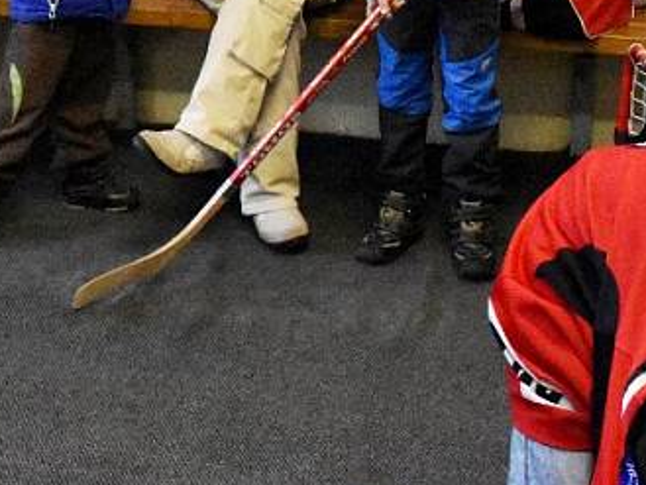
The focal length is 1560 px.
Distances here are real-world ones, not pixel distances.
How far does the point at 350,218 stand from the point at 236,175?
45 centimetres

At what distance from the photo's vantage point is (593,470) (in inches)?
60.6

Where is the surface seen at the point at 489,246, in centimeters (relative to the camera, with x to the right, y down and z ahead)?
(34, 1, 317)

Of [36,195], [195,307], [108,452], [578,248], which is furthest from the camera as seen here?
[36,195]

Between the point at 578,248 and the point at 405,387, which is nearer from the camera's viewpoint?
the point at 578,248

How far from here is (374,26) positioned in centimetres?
300

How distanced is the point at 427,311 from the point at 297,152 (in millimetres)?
917

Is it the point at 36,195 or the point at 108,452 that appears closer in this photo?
the point at 108,452

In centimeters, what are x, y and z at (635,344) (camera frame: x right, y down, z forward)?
(26, 8, 130)

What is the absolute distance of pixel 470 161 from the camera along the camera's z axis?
319 centimetres

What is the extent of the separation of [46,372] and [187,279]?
466 millimetres

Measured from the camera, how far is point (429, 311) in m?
2.97

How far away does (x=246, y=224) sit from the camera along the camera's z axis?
3.37 metres

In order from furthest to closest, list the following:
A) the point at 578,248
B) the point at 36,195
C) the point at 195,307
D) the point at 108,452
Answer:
the point at 36,195 > the point at 195,307 > the point at 108,452 > the point at 578,248

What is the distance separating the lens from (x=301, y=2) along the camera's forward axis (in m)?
3.28

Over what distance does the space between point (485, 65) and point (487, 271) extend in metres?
0.42

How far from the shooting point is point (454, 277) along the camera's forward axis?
10.3 ft

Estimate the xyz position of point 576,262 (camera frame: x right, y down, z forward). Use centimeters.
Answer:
(24, 2, 146)

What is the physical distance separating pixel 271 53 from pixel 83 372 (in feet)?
2.92

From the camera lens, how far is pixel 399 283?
309cm

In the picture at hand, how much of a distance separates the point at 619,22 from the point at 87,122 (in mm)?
1166

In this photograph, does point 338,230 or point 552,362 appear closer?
point 552,362

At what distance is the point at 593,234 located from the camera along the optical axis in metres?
1.45
